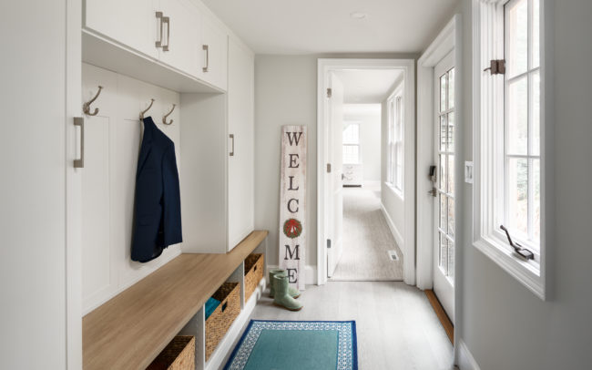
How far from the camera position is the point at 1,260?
0.97m

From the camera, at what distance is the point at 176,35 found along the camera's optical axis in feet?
7.00

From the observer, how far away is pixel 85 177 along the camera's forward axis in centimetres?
194

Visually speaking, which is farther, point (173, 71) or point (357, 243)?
point (357, 243)

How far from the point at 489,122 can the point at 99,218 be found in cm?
208

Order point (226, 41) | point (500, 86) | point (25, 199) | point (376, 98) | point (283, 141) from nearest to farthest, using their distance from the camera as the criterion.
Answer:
point (25, 199)
point (500, 86)
point (226, 41)
point (283, 141)
point (376, 98)

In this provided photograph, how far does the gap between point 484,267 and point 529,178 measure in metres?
0.58

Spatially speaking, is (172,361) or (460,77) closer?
(172,361)

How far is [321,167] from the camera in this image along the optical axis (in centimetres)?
385

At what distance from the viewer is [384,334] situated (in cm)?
290

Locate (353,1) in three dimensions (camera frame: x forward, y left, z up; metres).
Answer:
(2.52, -0.37, 1.16)

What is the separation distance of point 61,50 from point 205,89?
1714mm

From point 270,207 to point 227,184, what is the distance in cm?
90

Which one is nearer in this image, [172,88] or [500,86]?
[500,86]

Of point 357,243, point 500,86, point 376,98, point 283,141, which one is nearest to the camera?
point 500,86

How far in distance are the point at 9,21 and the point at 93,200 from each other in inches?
46.5

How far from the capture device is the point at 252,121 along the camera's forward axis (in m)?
3.83

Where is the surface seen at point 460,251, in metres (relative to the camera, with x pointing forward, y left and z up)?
(2.47, -1.02, -0.42)

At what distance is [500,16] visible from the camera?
6.66 ft

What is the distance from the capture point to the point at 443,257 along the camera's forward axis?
343cm

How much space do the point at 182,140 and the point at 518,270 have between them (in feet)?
7.80

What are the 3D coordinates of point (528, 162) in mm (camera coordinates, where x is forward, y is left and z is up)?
(1743, -1018, 98)

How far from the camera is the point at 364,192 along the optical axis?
1188 cm
